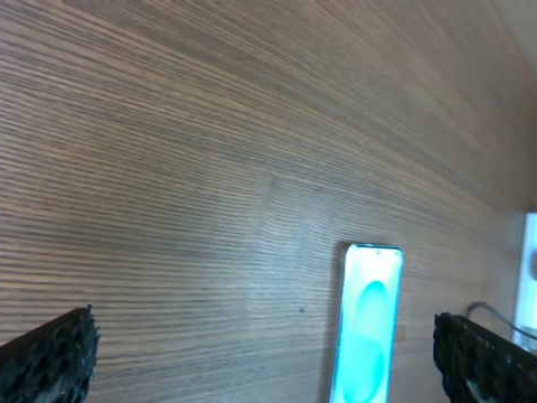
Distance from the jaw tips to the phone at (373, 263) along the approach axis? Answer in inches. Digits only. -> 6
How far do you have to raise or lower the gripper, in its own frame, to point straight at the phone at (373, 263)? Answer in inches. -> down by 3
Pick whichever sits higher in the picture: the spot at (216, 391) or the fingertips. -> the fingertips
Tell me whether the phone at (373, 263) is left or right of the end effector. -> right
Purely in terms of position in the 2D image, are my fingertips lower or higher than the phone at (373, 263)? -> lower
